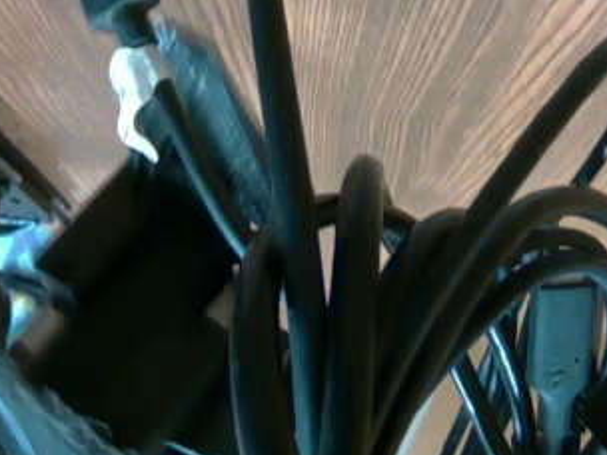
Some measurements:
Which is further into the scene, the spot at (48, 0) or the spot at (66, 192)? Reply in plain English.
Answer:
When the spot at (48, 0) and the spot at (66, 192) are compared by camera distance, the farther is the spot at (66, 192).
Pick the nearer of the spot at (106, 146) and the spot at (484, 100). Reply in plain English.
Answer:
When the spot at (106, 146) and the spot at (484, 100) are compared by distance to the camera, the closer is the spot at (484, 100).
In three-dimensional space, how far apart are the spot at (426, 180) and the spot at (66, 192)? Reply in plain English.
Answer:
The distance of the spot at (426, 180) from the spot at (66, 192) is about 31 cm.
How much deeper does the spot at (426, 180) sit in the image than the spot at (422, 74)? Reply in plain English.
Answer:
The depth of the spot at (426, 180) exceeds that of the spot at (422, 74) by 13 cm.
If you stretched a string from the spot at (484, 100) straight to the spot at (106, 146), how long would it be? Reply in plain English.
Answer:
The 3D distance between the spot at (484, 100) and the spot at (106, 146) comes to 27 cm.
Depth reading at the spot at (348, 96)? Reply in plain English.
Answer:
Relative to the camera, the spot at (348, 96) sits at a depth of 37 cm.
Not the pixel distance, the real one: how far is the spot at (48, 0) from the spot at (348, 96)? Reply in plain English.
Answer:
The straight-line distance between the spot at (48, 0) and the spot at (348, 96) is 16 cm.
